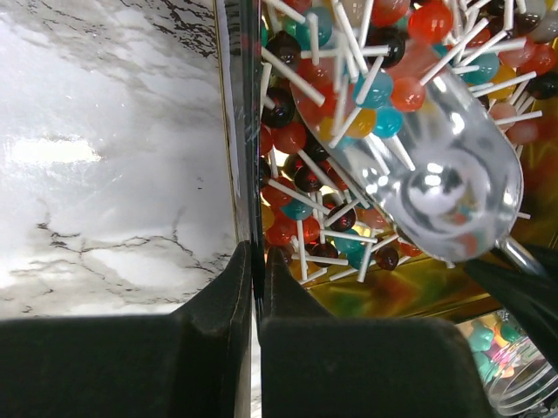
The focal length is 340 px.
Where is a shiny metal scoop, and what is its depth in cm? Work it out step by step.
Location: (454, 205)
Edges: (404, 234), (515, 152)
Size in the image = √((515 − 404)² + (234 − 152)²) = 138 px
True size ≈ 5.7 cm
Depth = focal length × true size ÷ size in the image = 340 × 5.7 ÷ 138 = 14.0 cm
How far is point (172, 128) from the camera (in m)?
0.138
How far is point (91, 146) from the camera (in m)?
0.131
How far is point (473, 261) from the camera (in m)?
0.168
